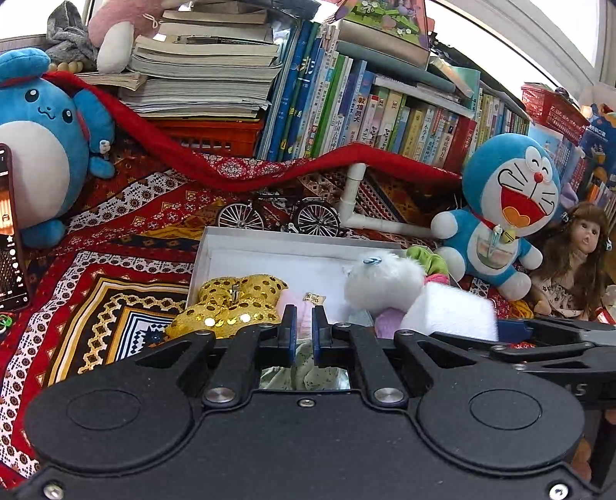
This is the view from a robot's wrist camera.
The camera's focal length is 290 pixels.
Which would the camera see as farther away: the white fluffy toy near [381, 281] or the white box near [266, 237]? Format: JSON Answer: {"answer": "white box"}
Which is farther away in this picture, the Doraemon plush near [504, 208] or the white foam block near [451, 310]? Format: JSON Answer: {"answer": "Doraemon plush"}
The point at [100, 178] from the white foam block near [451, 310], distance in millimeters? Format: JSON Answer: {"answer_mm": 439}
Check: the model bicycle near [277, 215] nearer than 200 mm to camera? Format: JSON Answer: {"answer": false}
